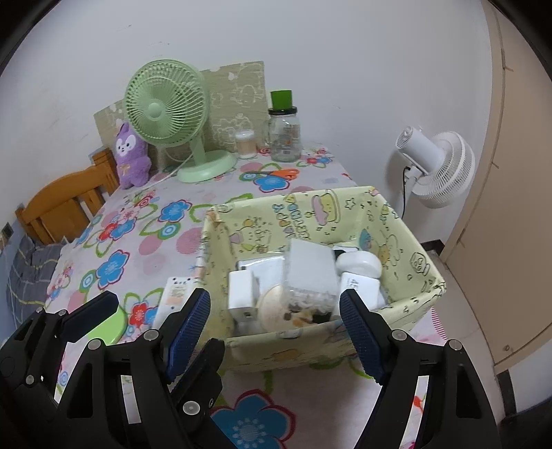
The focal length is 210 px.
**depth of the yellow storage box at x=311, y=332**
about 4.6 inches

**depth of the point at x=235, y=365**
about 5.5 inches

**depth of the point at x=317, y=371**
about 7.1 inches

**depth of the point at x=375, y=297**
about 7.8 inches

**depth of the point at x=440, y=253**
about 42.4 inches

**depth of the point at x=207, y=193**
about 17.7 inches

